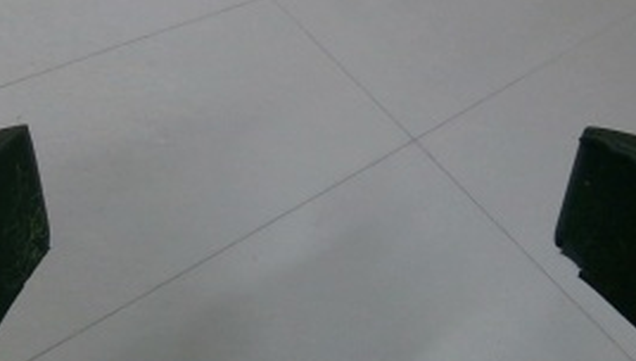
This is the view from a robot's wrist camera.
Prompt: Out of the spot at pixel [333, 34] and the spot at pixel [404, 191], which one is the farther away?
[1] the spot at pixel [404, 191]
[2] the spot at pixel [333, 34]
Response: 2

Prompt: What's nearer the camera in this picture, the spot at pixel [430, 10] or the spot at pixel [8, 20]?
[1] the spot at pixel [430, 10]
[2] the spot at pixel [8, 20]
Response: 2

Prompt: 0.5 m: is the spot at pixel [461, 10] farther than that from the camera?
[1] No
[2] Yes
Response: 1

